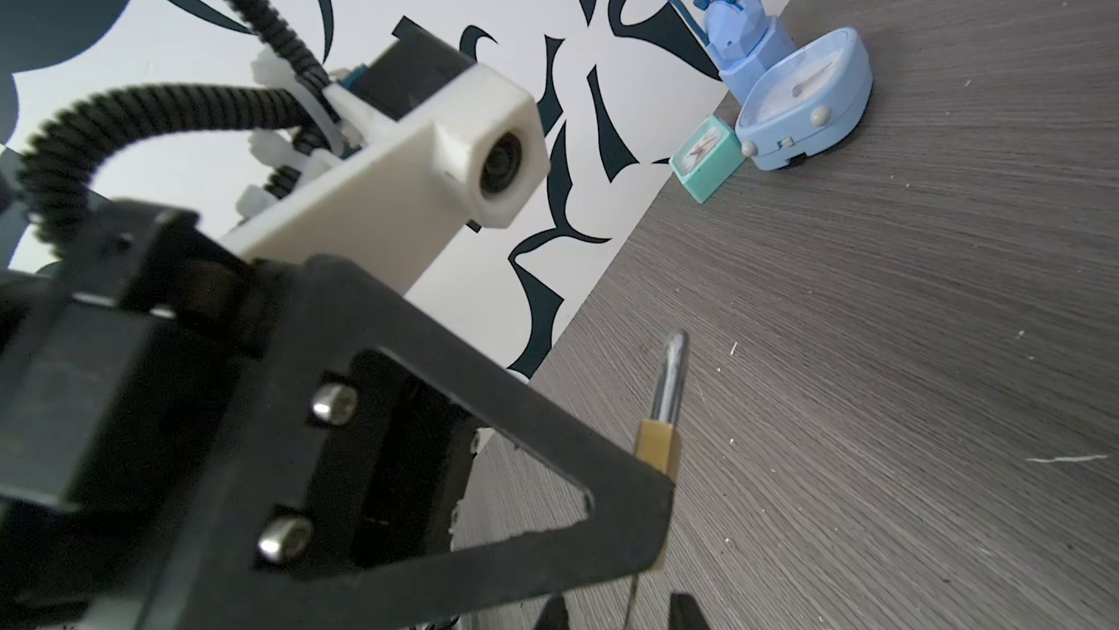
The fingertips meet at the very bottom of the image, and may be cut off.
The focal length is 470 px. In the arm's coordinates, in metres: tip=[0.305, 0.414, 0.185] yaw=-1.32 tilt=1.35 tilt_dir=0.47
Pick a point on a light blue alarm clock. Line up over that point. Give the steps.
Light blue alarm clock: pixel (806, 102)
Where the gripper would land: (616, 617)
Error right in the image ≈ 0.087 m
Error up in the image ≈ 0.318 m
Image right, in the arm's axes = (cos(yaw), sin(yaw)) = (cos(-1.32), sin(-1.32)) = (0.248, -0.969)
Image up, in the arm's axes = (-sin(yaw), cos(yaw)) = (0.969, 0.248)
Move = error right * image right + error up * image up = 0.087 * (0.248, -0.969) + 0.318 * (0.969, 0.248) = (0.330, -0.005) m
Goal = tip + move = (0.305, 0.414) + (0.330, -0.005) = (0.635, 0.409) m
Distance to move = sqrt(0.330^2 + (-0.005)^2) = 0.330 m
Lined up to begin with (within 0.02 m)? 0.330 >= 0.02, so no
